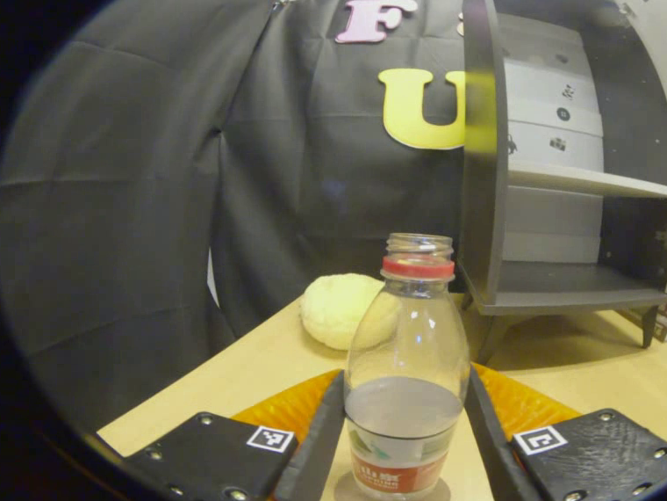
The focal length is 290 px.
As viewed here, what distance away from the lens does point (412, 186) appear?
721mm

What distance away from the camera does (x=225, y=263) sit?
0.91 m

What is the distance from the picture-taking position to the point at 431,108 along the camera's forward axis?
0.67 meters

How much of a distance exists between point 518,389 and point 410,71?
923mm

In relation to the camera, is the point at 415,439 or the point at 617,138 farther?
the point at 617,138

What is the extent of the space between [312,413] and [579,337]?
579 mm

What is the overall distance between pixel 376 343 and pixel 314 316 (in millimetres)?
338

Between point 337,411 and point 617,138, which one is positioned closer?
point 337,411

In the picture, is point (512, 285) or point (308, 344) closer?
point (512, 285)

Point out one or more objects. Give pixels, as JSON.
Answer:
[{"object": "upright clear plastic bottle", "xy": [406, 371]}]

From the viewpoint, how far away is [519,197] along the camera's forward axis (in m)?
0.51

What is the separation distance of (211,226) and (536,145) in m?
0.97

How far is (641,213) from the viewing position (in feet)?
0.95

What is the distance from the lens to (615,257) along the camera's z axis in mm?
392

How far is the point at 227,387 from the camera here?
13.86 inches

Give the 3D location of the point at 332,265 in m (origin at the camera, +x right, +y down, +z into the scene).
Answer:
(-0.005, 0.052, 0.840)

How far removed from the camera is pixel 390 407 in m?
0.10

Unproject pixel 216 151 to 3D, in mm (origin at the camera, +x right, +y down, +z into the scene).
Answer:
(-410, -352, 824)
